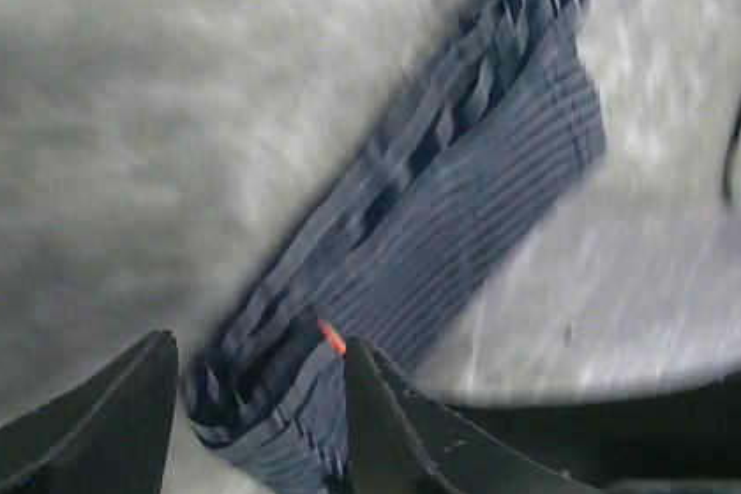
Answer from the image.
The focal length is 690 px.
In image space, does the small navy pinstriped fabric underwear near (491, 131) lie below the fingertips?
No.
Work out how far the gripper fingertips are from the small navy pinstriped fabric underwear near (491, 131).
5.1 inches.
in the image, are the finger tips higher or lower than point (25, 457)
Higher.
